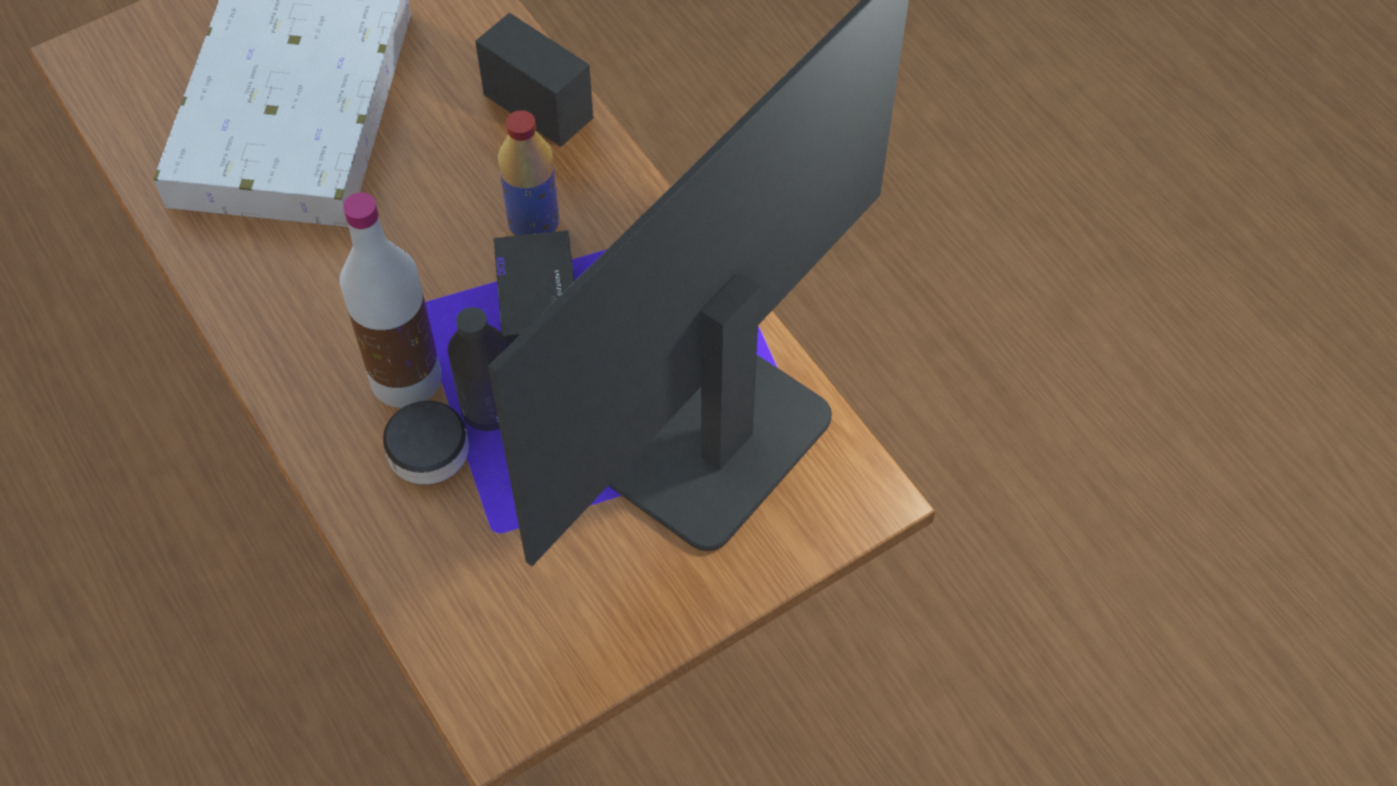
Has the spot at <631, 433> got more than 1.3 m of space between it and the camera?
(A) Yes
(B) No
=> A
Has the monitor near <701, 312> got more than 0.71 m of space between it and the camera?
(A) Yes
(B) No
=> A
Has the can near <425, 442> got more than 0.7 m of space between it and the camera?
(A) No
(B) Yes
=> B
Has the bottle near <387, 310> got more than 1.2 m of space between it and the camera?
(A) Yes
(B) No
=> A
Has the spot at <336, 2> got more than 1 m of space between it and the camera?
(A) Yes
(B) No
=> A
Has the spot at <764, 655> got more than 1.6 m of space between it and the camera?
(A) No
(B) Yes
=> B
